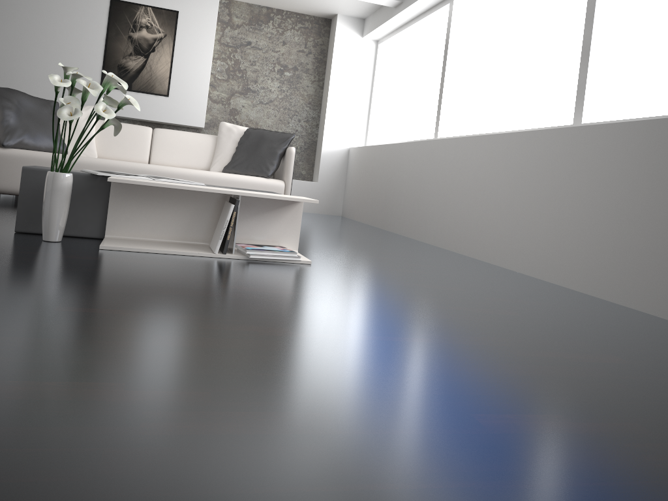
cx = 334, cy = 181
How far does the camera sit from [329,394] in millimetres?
1115

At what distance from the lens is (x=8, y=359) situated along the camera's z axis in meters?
1.10

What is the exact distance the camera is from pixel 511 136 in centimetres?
374

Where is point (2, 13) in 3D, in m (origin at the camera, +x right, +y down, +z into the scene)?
(-3.56, -1.81, 6.17)

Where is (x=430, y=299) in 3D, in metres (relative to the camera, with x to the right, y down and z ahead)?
(0.38, 0.46, 2.25)

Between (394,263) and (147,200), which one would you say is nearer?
(147,200)

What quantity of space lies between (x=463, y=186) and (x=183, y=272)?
2.59m

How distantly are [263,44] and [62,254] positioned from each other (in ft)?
17.5

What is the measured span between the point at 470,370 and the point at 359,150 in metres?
5.50

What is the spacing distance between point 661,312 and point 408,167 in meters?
3.03

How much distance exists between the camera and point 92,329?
1.36m

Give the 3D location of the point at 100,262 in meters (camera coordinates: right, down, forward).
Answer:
(-0.90, 0.31, 2.21)

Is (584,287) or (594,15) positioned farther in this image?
(594,15)

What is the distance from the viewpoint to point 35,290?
1657 mm

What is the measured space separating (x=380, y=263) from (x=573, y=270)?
1010 millimetres

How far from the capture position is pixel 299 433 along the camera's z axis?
93cm

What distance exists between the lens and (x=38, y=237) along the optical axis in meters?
2.63

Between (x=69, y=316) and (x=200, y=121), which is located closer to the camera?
(x=69, y=316)

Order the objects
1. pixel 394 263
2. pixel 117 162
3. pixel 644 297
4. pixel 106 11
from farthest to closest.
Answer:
pixel 106 11
pixel 117 162
pixel 394 263
pixel 644 297

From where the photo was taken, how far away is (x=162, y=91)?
261 inches

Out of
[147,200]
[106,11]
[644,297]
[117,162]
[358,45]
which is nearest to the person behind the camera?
[644,297]

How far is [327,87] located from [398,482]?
660 cm

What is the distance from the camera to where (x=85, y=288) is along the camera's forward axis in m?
1.76
